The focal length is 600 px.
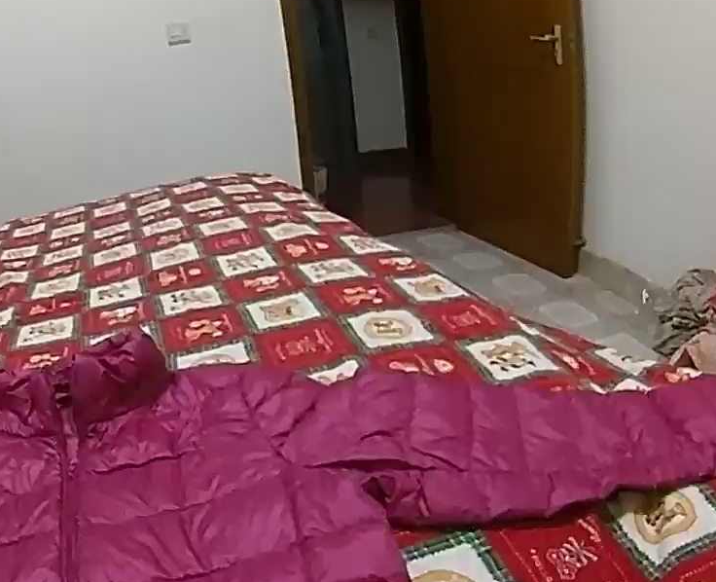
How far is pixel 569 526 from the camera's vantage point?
1.221 feet

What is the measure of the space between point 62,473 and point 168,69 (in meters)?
2.106

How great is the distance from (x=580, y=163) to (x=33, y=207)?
6.941ft

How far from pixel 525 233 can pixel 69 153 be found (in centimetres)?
190.0

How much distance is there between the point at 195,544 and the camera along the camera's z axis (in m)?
0.328

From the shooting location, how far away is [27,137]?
197.8 centimetres

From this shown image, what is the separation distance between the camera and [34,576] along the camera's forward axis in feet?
0.965

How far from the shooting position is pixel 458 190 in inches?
115.67

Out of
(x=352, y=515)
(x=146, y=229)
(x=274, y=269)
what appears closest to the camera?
(x=352, y=515)

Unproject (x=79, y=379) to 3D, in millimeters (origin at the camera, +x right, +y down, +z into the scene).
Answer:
(-235, 70, 463)

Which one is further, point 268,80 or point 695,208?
point 268,80

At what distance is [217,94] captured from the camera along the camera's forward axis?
7.502 ft

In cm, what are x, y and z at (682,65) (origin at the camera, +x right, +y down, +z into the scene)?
(107.8, -77.0, 164.3)

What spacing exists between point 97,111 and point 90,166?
0.736 feet

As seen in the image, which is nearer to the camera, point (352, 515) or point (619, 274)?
point (352, 515)

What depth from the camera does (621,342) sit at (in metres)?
1.875

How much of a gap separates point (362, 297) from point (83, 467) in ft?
1.372

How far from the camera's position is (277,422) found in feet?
1.477

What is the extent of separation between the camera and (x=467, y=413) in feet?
1.530

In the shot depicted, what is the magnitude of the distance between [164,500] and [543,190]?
2.305 meters

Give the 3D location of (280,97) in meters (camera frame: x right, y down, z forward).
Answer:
(-0.288, -0.818, 2.414)

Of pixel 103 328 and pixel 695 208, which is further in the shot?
pixel 695 208

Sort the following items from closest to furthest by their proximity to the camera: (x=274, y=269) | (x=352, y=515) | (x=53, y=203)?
(x=352, y=515), (x=274, y=269), (x=53, y=203)
